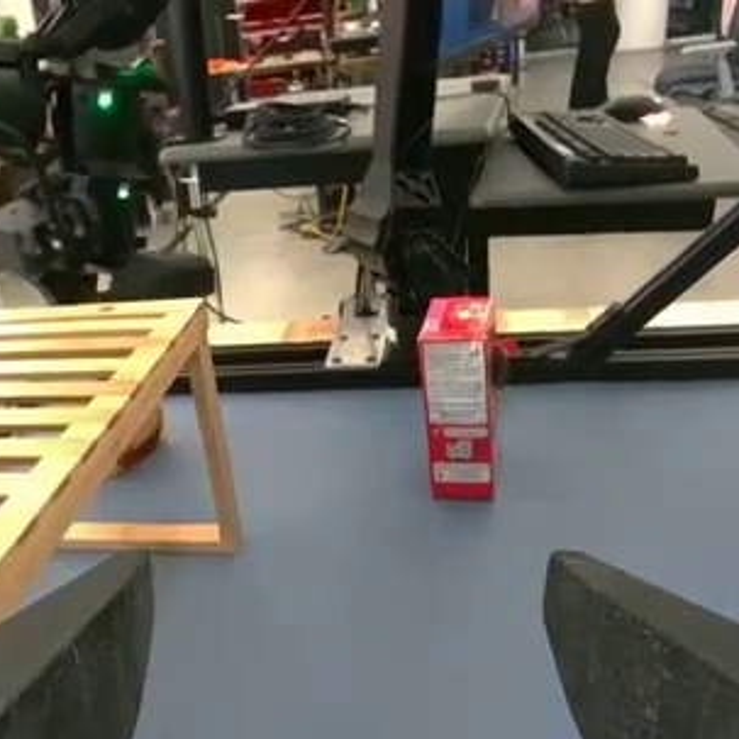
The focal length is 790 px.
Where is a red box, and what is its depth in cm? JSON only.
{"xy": [459, 318], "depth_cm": 49.6}
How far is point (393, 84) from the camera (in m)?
0.592
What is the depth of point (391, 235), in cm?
63.7
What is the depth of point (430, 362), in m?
0.492
